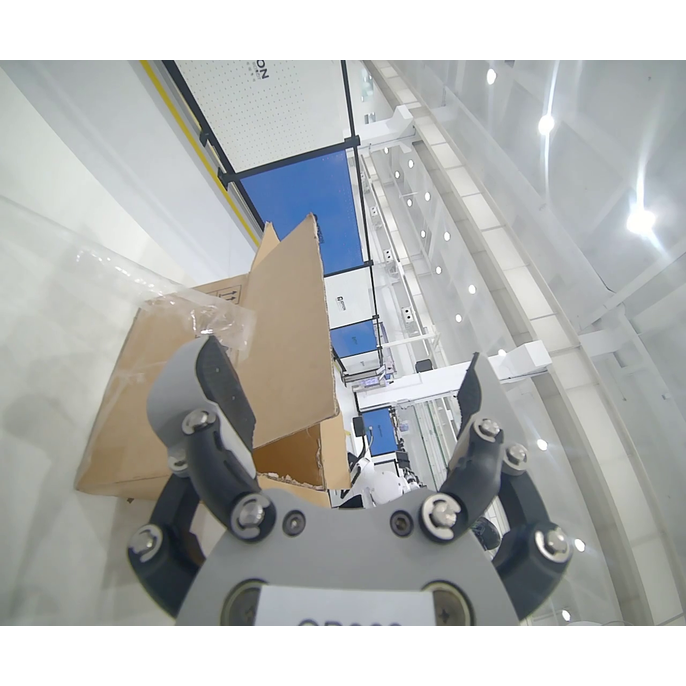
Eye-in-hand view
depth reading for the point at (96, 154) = 97 centimetres
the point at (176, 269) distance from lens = 43 centimetres
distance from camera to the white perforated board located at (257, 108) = 168 centimetres
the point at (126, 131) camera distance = 115 centimetres
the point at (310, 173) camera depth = 215 centimetres
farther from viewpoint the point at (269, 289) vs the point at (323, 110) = the point at (323, 110)
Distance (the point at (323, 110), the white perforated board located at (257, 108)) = 46 centimetres
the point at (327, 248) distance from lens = 291 centimetres
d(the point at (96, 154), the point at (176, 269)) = 115 centimetres
